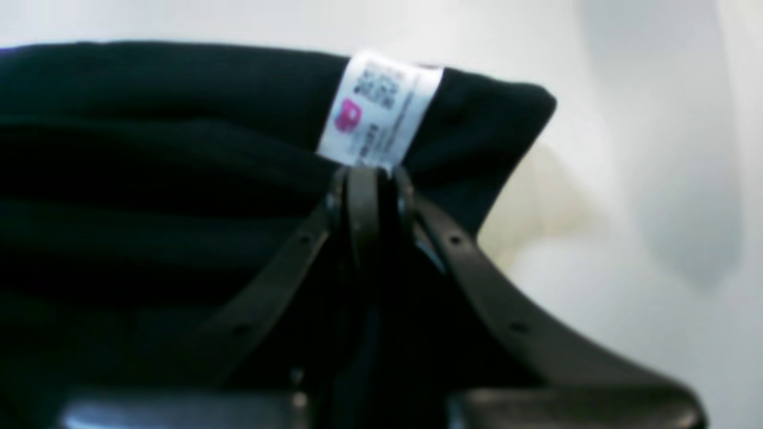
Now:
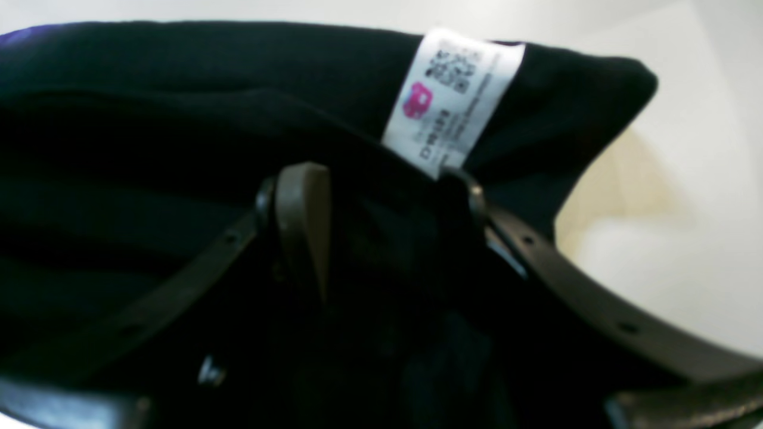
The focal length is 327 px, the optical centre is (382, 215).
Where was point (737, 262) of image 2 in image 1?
[573, 187]
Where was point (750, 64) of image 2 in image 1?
[599, 31]
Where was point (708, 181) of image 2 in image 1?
[555, 125]
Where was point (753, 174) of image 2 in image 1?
[591, 119]
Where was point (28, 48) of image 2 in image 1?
out of view
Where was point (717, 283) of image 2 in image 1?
[555, 203]
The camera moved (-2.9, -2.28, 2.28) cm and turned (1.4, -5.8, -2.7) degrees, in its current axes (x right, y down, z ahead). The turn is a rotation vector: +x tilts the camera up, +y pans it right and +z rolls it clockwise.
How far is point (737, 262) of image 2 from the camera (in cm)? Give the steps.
Same point in image 1: (573, 187)
Lens distortion: too large to triangulate
Depth ~ 12.1 cm
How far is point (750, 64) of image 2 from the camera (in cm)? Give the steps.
Same point in image 1: (599, 31)
Lens distortion: too large to triangulate
Depth ~ 15.3 cm
